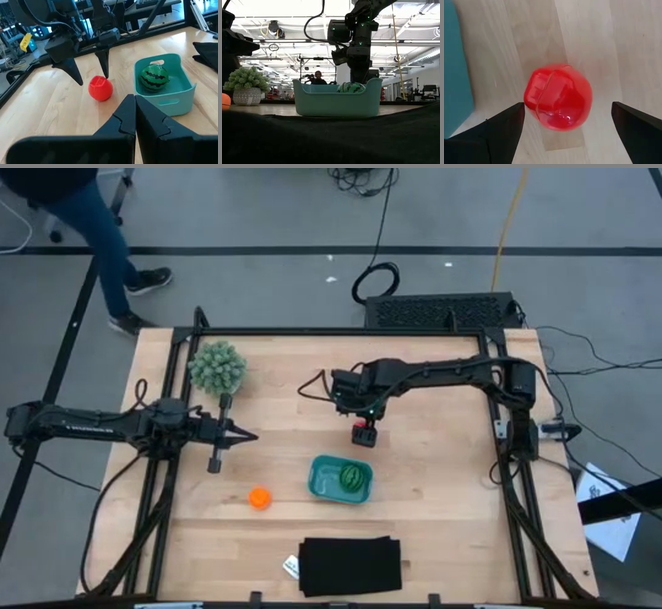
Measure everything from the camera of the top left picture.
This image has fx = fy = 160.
Measured across, the red ball at (101, 89) comes to 5.9 cm.
Looking through the camera, the red ball at (101, 89) is about 36.1 cm away.
